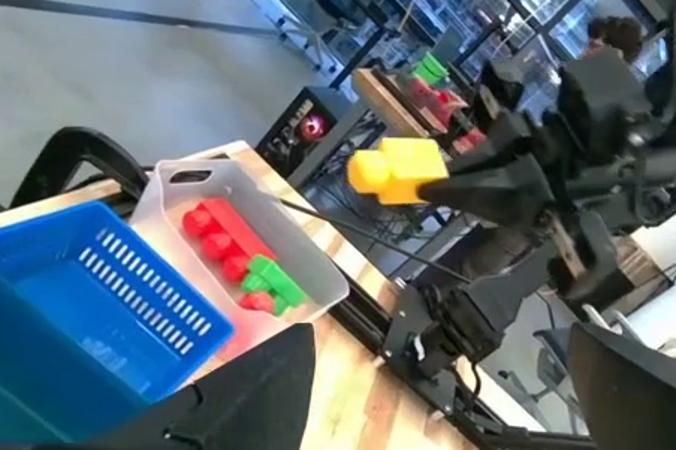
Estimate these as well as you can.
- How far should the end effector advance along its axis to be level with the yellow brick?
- 8 inches.
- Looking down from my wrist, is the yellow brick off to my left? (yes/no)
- Yes.
